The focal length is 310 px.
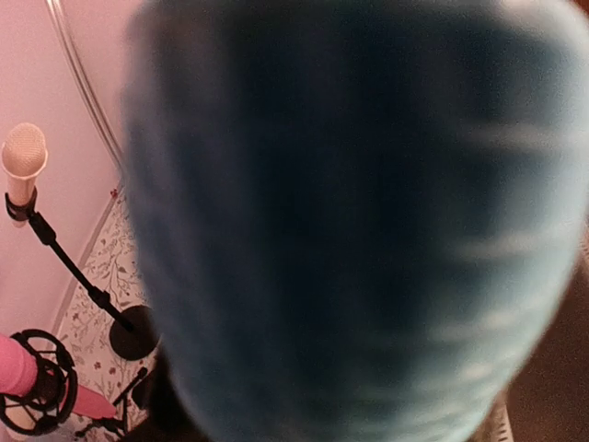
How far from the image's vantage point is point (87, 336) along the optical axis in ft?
1.687

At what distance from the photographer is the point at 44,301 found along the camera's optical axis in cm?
53.8

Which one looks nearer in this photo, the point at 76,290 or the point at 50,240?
the point at 50,240

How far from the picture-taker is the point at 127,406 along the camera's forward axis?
0.409 meters

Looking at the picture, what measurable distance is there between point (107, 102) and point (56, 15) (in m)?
0.311

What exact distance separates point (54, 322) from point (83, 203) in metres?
0.331

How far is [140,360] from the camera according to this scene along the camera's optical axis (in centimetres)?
47.5

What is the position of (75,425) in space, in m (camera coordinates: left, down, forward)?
(0.383, 0.370, 0.379)

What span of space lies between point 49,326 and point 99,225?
325mm

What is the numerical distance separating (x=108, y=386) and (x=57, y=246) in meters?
0.280

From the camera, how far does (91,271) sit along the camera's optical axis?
2.093ft

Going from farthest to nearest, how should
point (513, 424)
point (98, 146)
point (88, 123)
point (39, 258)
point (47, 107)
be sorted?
point (98, 146) → point (88, 123) → point (47, 107) → point (39, 258) → point (513, 424)

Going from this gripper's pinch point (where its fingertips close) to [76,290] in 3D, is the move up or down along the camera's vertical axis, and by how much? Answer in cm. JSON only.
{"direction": "down", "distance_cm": 11.9}

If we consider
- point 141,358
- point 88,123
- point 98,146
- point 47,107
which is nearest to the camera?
point 141,358

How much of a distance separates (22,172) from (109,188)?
72.9 centimetres

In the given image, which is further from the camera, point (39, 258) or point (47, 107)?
point (47, 107)

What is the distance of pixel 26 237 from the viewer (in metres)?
0.510

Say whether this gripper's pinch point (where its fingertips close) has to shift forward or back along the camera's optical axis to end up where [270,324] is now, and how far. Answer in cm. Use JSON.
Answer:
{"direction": "back", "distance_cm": 5.5}

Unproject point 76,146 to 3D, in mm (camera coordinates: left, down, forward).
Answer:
(585, -191, 704)

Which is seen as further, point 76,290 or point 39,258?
point 76,290

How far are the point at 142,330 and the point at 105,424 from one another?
0.644ft

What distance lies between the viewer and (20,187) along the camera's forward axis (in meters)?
0.237

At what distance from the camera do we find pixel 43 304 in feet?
1.750

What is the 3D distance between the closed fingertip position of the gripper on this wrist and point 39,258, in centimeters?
72.6

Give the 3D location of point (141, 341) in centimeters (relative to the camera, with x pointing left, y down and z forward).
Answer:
(26.9, 22.2, 48.9)

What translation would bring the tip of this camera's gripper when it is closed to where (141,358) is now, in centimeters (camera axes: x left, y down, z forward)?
(26.8, 20.0, 38.3)

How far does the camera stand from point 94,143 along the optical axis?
2.575 ft
